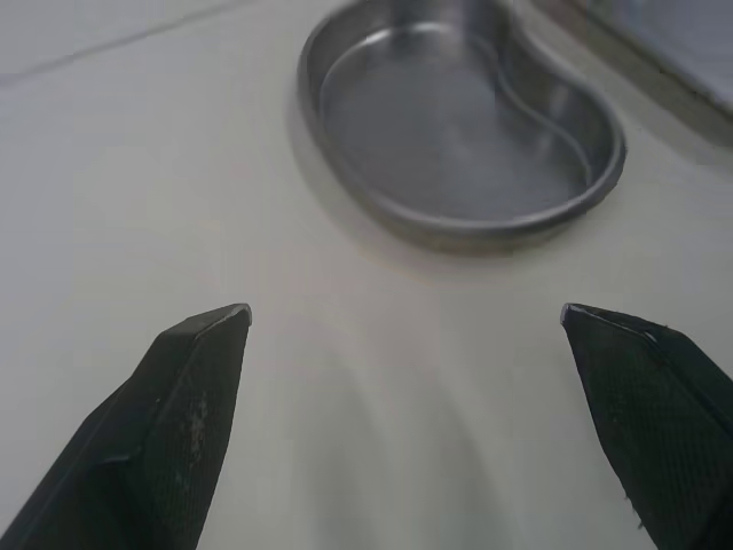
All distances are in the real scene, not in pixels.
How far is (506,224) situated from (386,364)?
6.6cm

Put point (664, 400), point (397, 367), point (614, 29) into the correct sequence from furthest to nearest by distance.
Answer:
point (614, 29)
point (397, 367)
point (664, 400)

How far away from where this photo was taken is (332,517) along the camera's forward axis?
132 mm

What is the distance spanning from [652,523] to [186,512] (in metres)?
0.072

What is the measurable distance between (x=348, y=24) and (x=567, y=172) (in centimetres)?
14.3

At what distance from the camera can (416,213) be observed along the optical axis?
167 mm

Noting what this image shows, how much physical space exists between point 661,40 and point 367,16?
144mm

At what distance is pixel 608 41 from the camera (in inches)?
9.25

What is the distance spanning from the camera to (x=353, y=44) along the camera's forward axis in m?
0.248

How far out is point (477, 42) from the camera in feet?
0.791

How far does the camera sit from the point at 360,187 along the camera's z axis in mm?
178

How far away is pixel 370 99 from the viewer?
8.94 inches

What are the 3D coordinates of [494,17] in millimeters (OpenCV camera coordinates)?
(65, -135, 233)

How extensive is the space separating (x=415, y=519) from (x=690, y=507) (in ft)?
0.280

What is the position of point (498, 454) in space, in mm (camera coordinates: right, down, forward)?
(39, 54, 138)

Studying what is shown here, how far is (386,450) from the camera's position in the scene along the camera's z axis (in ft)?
0.464

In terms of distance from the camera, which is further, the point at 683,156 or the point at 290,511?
the point at 683,156

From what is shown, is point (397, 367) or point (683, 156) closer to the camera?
point (397, 367)

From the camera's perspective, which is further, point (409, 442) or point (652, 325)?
point (409, 442)

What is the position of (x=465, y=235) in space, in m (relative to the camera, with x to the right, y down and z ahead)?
(0.035, -0.015, 0.166)

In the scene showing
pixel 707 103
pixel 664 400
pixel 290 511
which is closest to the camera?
pixel 664 400

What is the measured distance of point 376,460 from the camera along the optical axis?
0.140m

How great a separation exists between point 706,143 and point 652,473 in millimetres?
179
